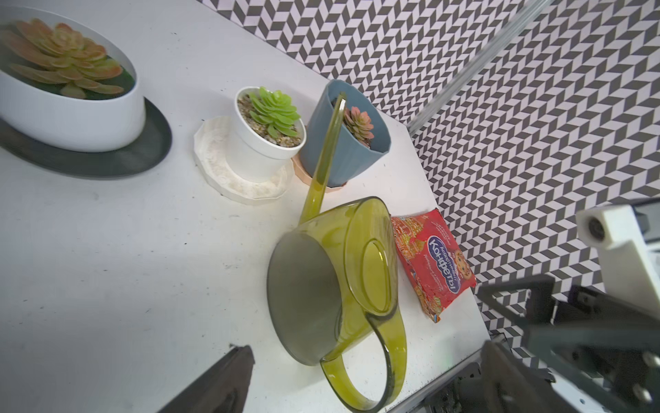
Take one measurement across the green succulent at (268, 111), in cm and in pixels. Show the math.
Actual span ≈ 5.8 cm
Edge pixels: (250, 113), (296, 110)
Span in the image = √((296 − 250)² + (113 − 110)²) = 46 px
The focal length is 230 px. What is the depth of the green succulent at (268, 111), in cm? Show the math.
Depth = focal length × actual span ÷ span in the image = 230 × 5.8 ÷ 46 = 29.0 cm
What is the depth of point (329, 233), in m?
0.238
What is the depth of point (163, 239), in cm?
24.9
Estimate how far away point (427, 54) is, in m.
0.720
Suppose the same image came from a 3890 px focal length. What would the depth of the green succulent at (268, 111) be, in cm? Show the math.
Depth = focal length × actual span ÷ span in the image = 3890 × 5.8 ÷ 46 = 490.5 cm
